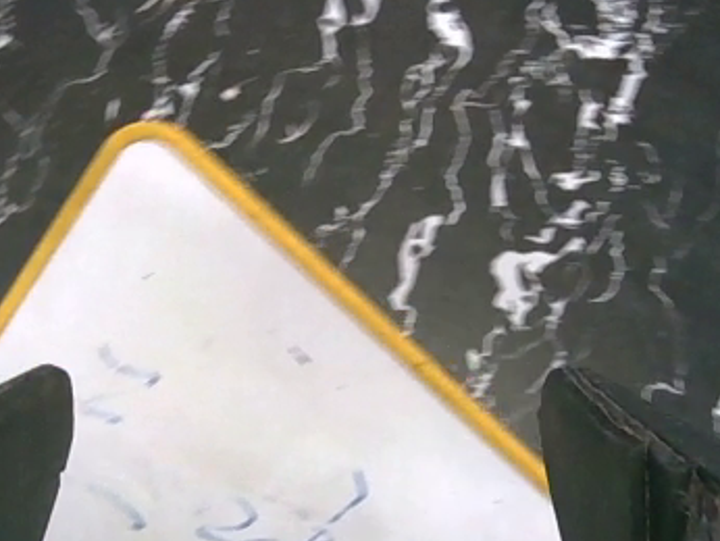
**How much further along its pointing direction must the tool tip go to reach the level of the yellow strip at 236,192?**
Approx. 10.9 cm

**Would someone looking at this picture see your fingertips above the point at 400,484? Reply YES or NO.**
YES

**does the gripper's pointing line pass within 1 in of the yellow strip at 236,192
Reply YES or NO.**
NO

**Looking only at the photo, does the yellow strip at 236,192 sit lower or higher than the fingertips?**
Higher

